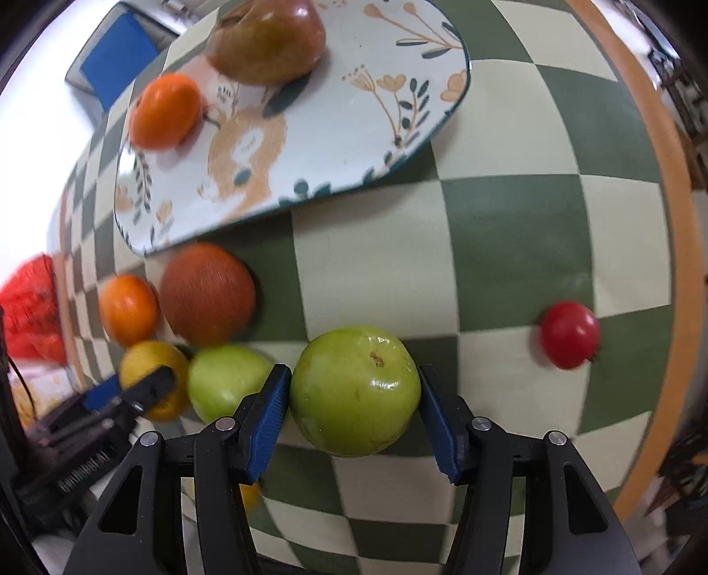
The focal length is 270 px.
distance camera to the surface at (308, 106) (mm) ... 115
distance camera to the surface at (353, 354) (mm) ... 94
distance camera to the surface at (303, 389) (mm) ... 96
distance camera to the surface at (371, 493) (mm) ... 145
